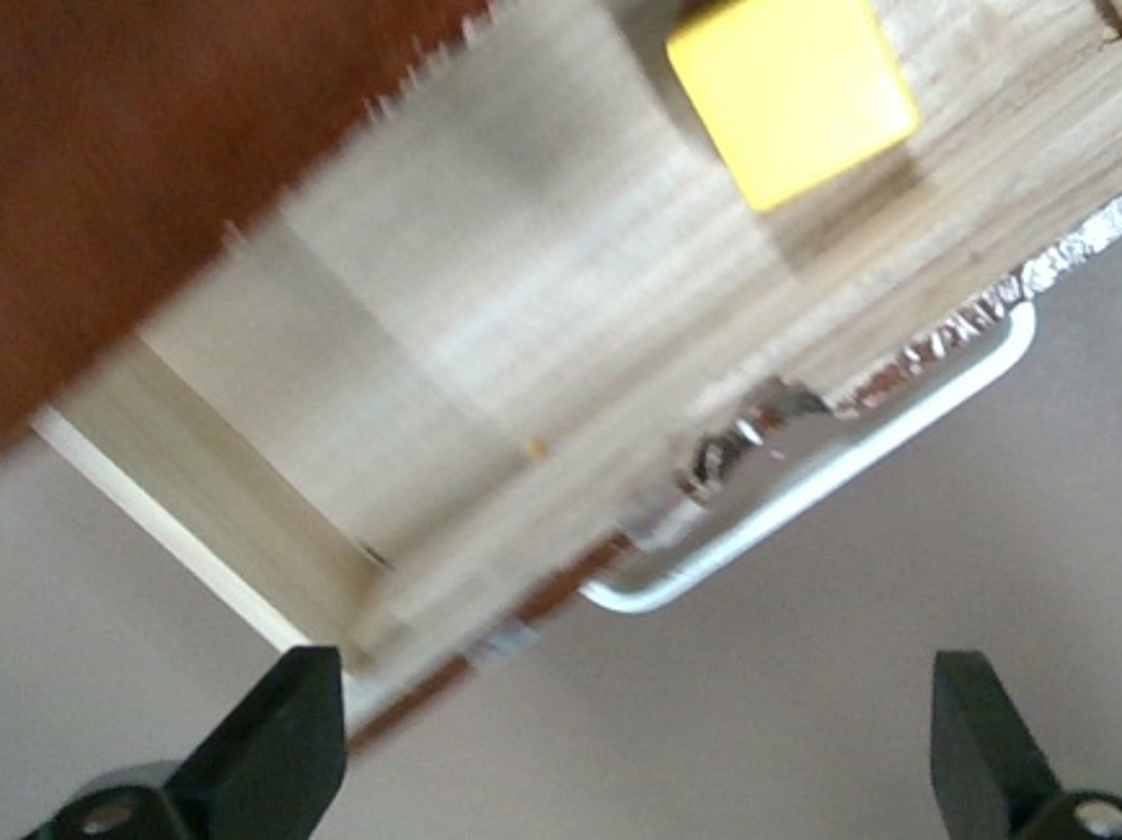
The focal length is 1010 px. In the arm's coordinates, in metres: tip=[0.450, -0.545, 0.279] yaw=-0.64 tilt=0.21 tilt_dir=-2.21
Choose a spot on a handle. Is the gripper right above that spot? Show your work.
Handle: at (650, 582)
Going straight down, the gripper lands at: (666, 386)
Offset right in the image ~ -0.007 m
Offset up in the image ~ -0.073 m
Image right, in the arm's axes = (cos(yaw), sin(yaw)) = (cos(-0.64), sin(-0.64)) = (0.802, -0.597)
Image up, in the arm's axes = (-sin(yaw), cos(yaw)) = (0.597, 0.802)
Move = offset right * image right + offset up * image up = -0.007 * (0.802, -0.597) + (-0.073) * (0.597, 0.802) = (-0.049, -0.054) m
Target = tip + move = (0.450, -0.545) + (-0.049, -0.054) = (0.401, -0.599) m
Length of the move = sqrt((-0.049)**2 + (-0.054)**2) = 0.073 m
Lined up (within 0.02 m)? 0.073 >= 0.02, so no
